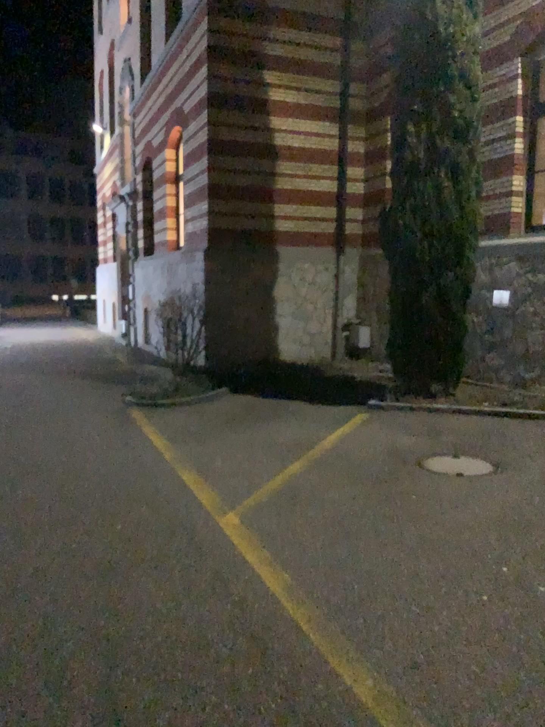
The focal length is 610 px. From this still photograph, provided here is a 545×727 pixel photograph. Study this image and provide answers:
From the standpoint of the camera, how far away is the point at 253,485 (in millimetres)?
4797

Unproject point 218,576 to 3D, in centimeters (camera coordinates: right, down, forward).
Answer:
(-29, 120, 332)

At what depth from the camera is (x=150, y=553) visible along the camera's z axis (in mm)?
3658

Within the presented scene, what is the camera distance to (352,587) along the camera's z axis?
3.15m

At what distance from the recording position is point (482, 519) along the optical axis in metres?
4.03

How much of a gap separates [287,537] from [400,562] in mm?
742

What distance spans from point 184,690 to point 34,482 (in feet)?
9.79

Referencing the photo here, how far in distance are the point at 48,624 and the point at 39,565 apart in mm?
690

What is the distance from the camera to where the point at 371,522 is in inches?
159

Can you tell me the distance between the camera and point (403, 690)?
2348 mm

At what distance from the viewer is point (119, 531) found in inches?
158

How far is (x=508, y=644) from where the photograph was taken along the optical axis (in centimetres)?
263

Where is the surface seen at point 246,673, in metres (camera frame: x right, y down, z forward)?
(-0.10, 1.29, 2.49)

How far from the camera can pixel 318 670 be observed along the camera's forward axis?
249cm

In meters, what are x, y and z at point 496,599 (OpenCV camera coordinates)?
(1.11, 1.20, 3.01)
